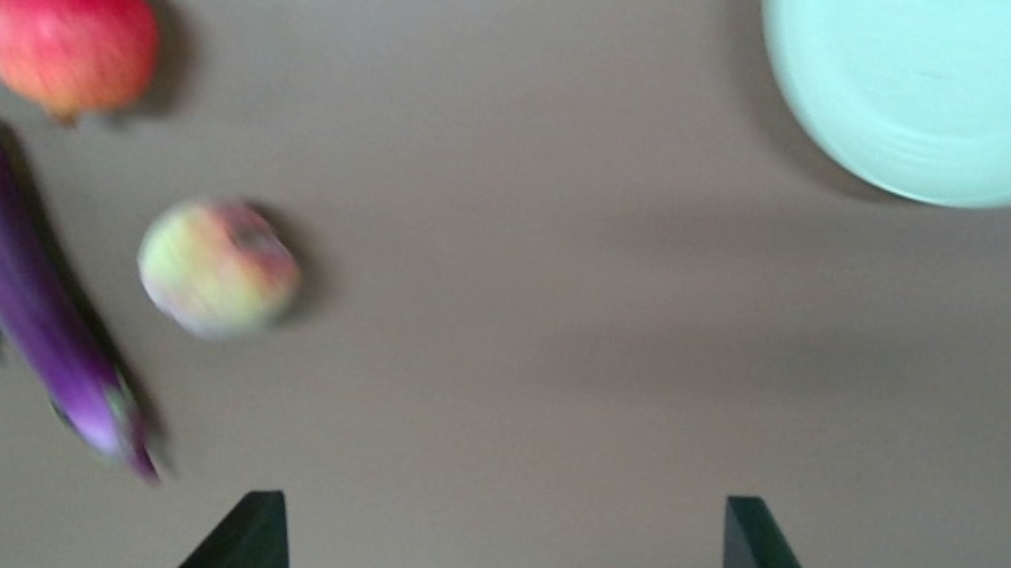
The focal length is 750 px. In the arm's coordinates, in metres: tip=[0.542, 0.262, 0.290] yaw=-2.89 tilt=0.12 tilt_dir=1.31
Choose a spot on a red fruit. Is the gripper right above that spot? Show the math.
Red fruit: at (70, 31)
Going straight down, the gripper lands at: (566, 237)
Error right in the image ≈ -0.247 m
Error up in the image ≈ 0.119 m
Image right, in the arm's axes = (cos(yaw), sin(yaw)) = (cos(-2.89), sin(-2.89)) = (-0.969, -0.249)
Image up, in the arm's axes = (-sin(yaw), cos(yaw)) = (0.249, -0.969)
Move = error right × image right + error up × image up = -0.247 × (-0.969, -0.249) + 0.119 × (0.249, -0.969) = (0.269, -0.054) m
Goal = tip + move = (0.542, 0.262) + (0.269, -0.054) = (0.811, 0.208) m
Distance to move = √(0.269² + (-0.054)²) = 0.274 m
Lined up (within 0.02 m)? 0.274 ≥ 0.02, so no
